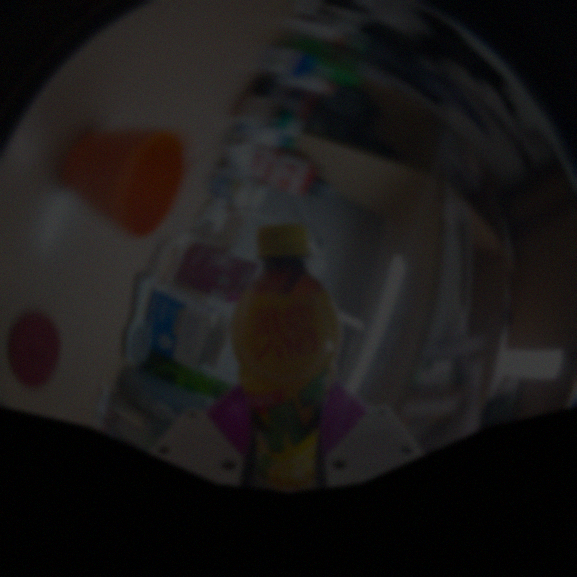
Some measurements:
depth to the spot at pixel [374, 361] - 16 inches
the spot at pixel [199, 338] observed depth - 15 inches
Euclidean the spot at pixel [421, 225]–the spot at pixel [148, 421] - 28 inches
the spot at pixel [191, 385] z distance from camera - 15 inches
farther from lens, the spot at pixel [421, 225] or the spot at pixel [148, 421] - the spot at pixel [421, 225]
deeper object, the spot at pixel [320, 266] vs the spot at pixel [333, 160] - the spot at pixel [320, 266]
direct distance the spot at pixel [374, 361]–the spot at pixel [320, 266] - 12 inches
